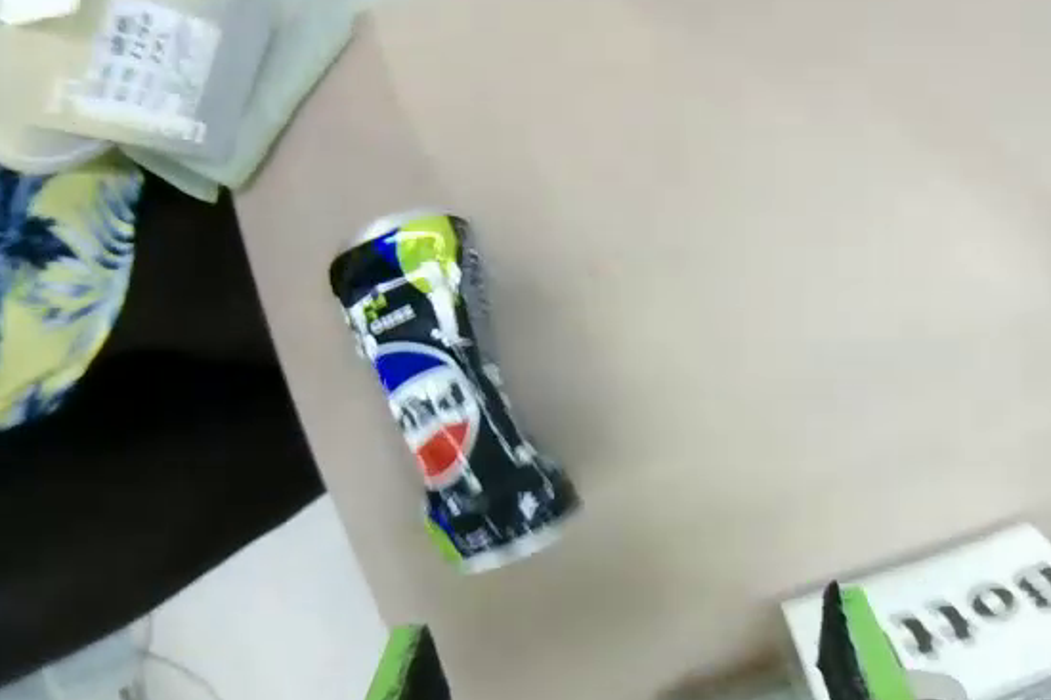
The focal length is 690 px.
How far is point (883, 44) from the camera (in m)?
0.23
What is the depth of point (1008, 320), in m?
0.24
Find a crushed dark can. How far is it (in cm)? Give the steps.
Pixel: (444, 398)
Endpoints: (386, 222), (521, 557)
Apparent size = sqrt((521 - 386)^2 + (557 - 222)^2) = 361 px
Actual size ≈ 11.3 cm
Depth = focal length * actual size / apparent size = 690 * 11.3 / 361 = 21.6 cm
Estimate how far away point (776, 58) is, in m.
0.23
